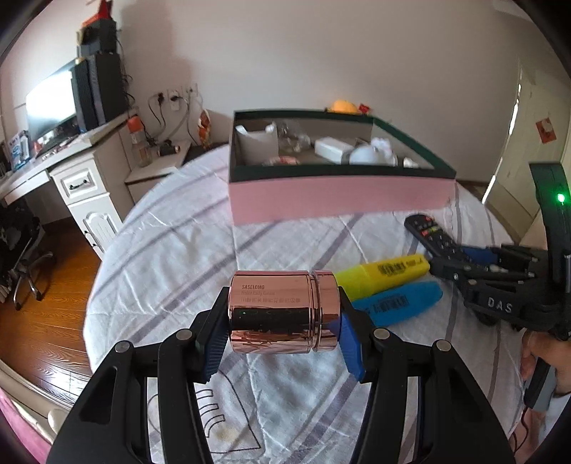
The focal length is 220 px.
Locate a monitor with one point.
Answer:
[54,104]

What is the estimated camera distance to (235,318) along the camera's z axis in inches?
3.53

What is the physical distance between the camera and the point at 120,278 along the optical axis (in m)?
0.152

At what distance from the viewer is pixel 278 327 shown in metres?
0.089

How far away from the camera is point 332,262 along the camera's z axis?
6.94 inches

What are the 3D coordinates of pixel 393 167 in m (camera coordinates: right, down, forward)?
(0.115, -0.068, 0.194)

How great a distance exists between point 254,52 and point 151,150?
0.783 m

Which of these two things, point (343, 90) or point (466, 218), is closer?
point (466, 218)

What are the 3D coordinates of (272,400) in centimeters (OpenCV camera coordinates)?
(-0.4, 9.4, 9.9)

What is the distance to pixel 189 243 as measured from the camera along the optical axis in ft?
0.607

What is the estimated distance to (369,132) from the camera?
1.277 ft

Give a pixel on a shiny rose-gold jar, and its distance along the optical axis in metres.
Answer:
(284,312), 0.091 metres

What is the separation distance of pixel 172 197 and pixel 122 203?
2.777ft

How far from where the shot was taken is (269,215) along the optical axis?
20.7cm

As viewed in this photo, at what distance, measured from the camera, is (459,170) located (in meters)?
1.719

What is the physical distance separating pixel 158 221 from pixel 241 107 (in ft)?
3.708

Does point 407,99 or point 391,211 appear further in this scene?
point 407,99

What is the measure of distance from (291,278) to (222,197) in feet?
0.543

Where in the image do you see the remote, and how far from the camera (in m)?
(428, 236), 0.184 m

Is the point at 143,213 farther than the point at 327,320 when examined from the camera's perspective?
Yes
